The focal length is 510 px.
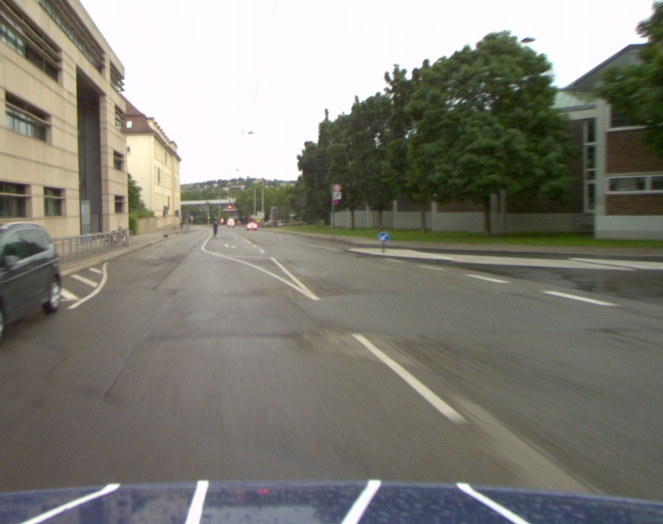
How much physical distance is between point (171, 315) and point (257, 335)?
1.61 meters

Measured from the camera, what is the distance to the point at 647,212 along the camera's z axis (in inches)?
1187

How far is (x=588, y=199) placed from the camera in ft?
125

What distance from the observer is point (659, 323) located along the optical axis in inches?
426

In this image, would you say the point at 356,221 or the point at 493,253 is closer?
the point at 493,253

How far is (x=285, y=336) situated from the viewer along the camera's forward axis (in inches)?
345

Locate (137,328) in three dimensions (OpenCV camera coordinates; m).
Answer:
(-3.12, 1.09, 7.72)

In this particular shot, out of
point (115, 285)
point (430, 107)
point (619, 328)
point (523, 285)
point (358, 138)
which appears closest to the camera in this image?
point (619, 328)

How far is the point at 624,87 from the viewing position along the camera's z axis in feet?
80.8

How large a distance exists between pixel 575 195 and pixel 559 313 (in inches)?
918

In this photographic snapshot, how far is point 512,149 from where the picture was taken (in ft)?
98.5

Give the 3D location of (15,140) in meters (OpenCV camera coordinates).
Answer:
(-14.70, -5.63, 20.70)

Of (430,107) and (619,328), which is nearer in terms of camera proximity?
(619,328)

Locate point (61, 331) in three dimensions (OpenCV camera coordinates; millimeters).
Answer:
(-4372, 1152, 7506)

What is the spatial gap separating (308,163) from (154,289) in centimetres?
6183

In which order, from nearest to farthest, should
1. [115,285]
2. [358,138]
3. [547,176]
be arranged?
[115,285] < [547,176] < [358,138]

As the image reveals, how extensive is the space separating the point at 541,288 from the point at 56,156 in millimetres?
25022

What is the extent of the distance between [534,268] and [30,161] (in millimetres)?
22859

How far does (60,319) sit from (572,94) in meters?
40.8

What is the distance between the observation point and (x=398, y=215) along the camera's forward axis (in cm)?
6025

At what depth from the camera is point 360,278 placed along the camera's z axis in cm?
1719

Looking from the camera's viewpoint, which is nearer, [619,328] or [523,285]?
[619,328]

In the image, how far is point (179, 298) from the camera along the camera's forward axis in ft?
35.4
